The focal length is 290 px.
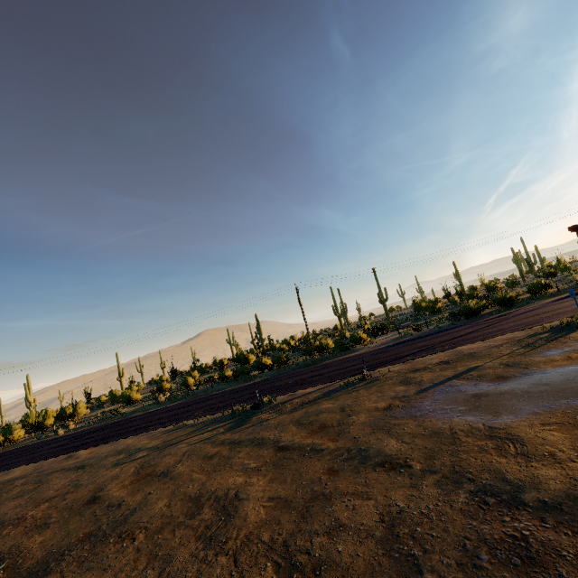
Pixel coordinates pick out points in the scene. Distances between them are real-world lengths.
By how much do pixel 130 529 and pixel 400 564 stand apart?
23.6 ft

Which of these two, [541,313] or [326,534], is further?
[541,313]

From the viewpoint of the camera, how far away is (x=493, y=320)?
76.6 ft

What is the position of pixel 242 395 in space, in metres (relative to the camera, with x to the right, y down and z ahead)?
(-3.48, 7.93, 21.61)

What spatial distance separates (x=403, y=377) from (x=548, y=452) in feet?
27.6

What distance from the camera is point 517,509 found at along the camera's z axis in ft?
16.2

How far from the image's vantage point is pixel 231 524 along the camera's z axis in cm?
680

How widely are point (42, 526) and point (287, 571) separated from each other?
385 inches

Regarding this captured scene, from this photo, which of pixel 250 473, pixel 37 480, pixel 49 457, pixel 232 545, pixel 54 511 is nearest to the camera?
pixel 232 545

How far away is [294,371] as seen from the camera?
2606 cm

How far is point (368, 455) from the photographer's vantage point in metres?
8.11

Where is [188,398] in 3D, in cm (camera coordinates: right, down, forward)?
(-985, 1073, 2827)

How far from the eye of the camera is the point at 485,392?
33.3 ft

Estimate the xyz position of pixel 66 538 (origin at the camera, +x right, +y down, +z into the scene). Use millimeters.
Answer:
(-6457, 7243, 8383)

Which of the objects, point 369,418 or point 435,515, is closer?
point 435,515

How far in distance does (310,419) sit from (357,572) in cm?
777

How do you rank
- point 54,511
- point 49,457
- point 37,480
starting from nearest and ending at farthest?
1. point 54,511
2. point 37,480
3. point 49,457

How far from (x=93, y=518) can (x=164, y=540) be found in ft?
13.2

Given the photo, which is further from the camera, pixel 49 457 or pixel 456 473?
pixel 49 457

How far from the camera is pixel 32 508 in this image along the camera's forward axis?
11359 millimetres

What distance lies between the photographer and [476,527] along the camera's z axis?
4.80 metres

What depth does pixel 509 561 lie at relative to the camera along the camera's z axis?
4.11 metres

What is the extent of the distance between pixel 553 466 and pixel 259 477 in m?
7.12
